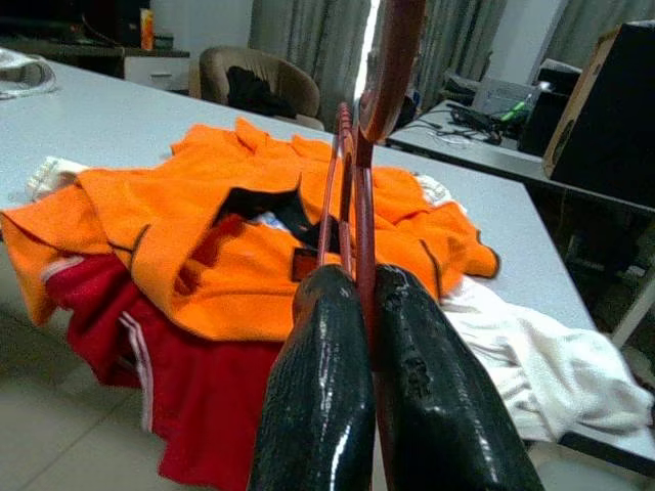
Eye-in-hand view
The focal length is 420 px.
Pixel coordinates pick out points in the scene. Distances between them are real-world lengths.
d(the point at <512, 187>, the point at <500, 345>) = 0.60 m
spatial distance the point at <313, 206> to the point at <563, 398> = 0.24 m
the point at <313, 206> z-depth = 0.38 m
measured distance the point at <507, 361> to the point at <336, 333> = 0.26 m
